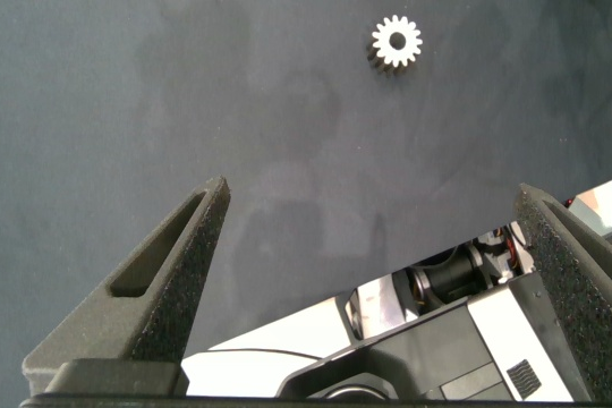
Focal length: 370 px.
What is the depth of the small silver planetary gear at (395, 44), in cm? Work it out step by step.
Real size ≈ 4.0 cm
Opposite edges: (373, 40), (420, 49)
Size in the image = √((420 - 373)² + (49 - 40)²) = 48 px
Depth = focal length · real size / size in the image = 370 · 4.0 / 48 = 30.8 cm
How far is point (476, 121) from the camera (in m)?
0.346
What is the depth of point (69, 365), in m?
0.061
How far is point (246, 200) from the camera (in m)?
0.316
